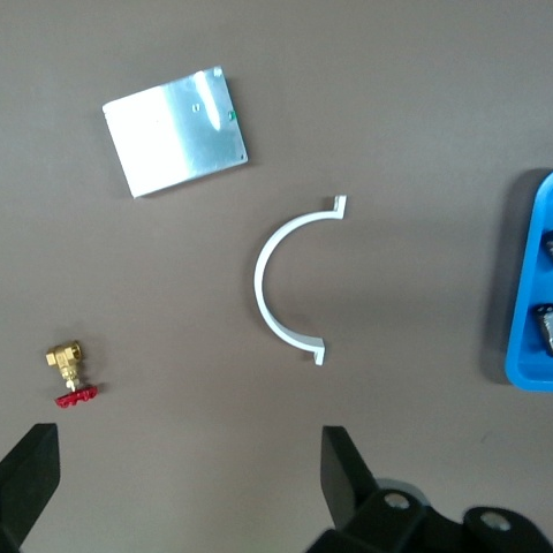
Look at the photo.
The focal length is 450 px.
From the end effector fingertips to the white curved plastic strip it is 38.7 centimetres.
